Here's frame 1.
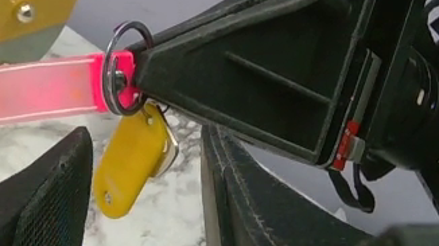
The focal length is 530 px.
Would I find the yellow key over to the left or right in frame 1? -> left
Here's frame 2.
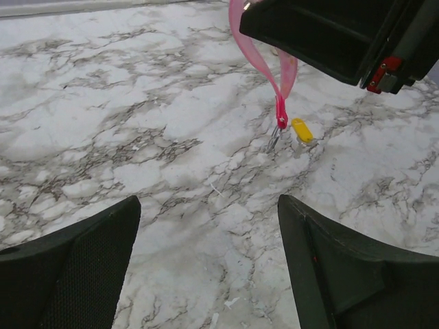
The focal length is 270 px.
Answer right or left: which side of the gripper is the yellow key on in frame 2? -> right
